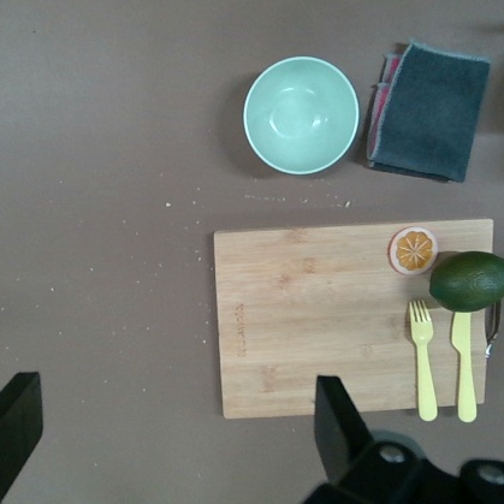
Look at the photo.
<question>Tell me how much farther the gripper must advance to line up with the wooden cutting board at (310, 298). Use cm. Tell me briefly.</question>
<answer>That'd be 38.0 cm.</answer>
<question>Where is the wooden cutting board left-right relative to the gripper fingers, and how far? Use cm. Tell me briefly.</question>
<answer>13.0 cm to the right.</answer>
